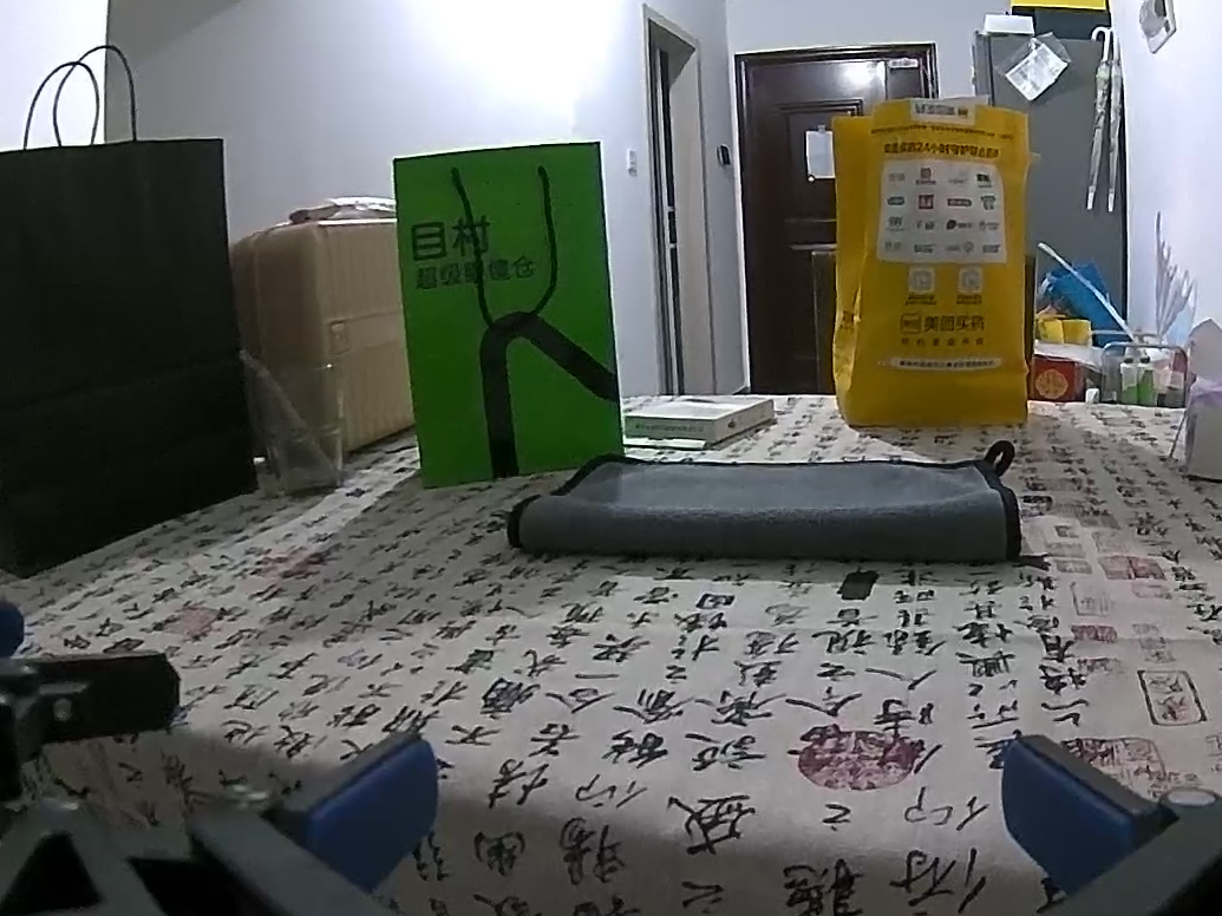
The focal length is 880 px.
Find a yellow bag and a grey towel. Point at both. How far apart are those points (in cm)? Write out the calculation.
Yellow bag: at (927, 335), depth ~ 77.8 cm
Grey towel: at (874, 511), depth ~ 47.3 cm
Gap in the image plane ~ 19.8 cm
Depth gap = 77.8 - 47.3 = 30.5 cm
Total distance = sqrt(gap in the image plane**2 + depth gap**2) = sqrt(19.8**2 + 30.5**2) = 36.4 cm
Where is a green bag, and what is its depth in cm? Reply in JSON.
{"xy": [500, 229], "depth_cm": 64.8}
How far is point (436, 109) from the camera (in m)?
2.977
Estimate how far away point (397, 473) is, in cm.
73.4
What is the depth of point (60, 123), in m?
2.253
